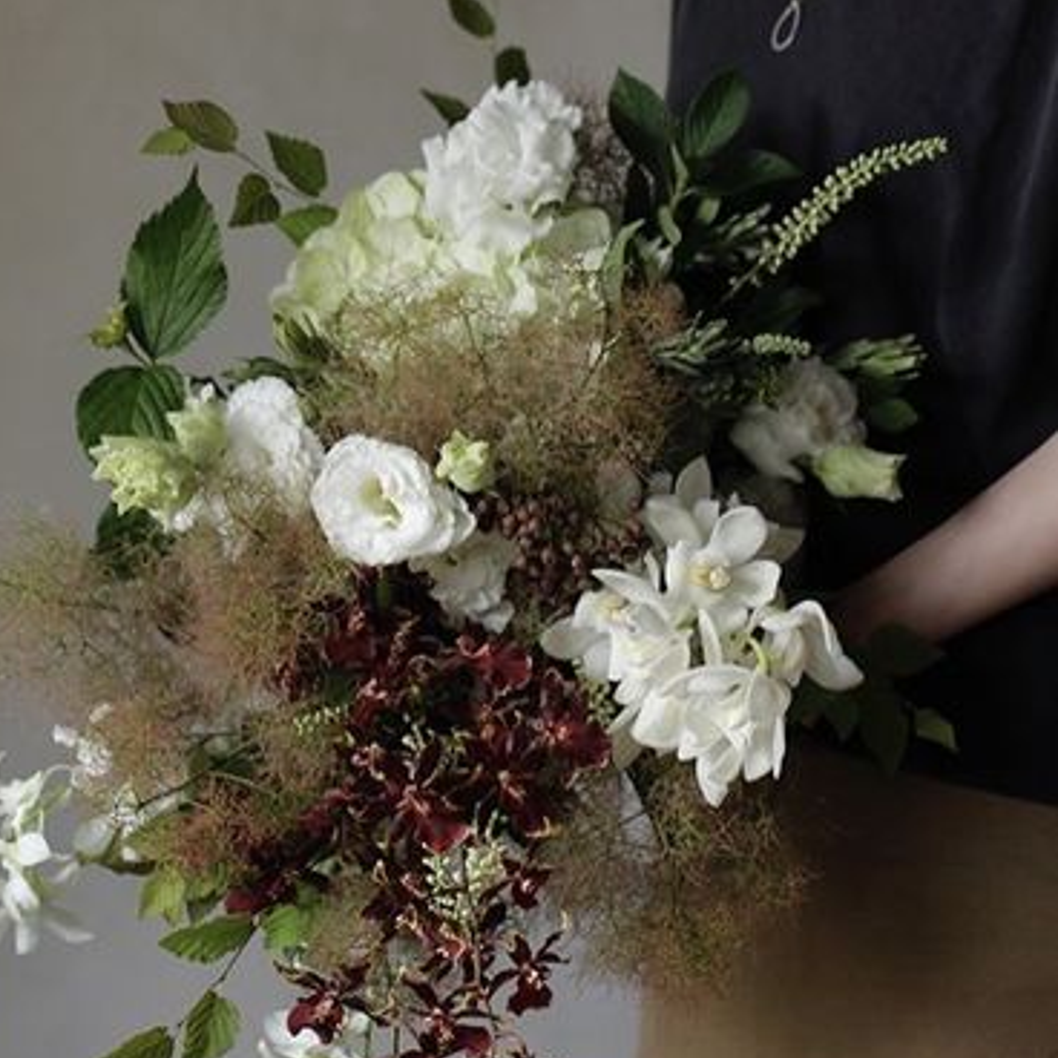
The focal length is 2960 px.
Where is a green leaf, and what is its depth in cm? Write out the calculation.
Position in the image: (176, 274)
Edge pixels: (159, 357), (194, 173)
Apparent size = √((194 - 159)² + (357 - 173)²) = 187 px
Actual size ≈ 7.9 cm
Distance from the camera = focal length · actual size / apparent size = 2960 · 7.9 / 187 = 125.0 cm
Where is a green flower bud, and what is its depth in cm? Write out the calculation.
Position in the image: (145, 475)
Edge pixels: (96, 449), (191, 495)
Apparent size = √((191 - 96)² + (495 - 449)²) = 106 px
Actual size ≈ 4.2 cm
Distance from the camera = focal length · actual size / apparent size = 2960 · 4.2 / 106 = 117.3 cm
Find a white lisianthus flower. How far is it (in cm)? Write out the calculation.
Position in the image: (501, 168)
Edge pixels: (455, 242), (553, 87)
Apparent size = √((553 - 455)² + (242 - 87)²) = 183 px
Actual size ≈ 7.7 cm
Distance from the camera = focal length · actual size / apparent size = 2960 · 7.7 / 183 = 124.5 cm
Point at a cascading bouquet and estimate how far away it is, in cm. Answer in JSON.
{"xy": [435, 639], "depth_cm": 116.8}
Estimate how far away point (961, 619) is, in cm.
122.7
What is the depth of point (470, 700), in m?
1.16
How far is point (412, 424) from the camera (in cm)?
116.3
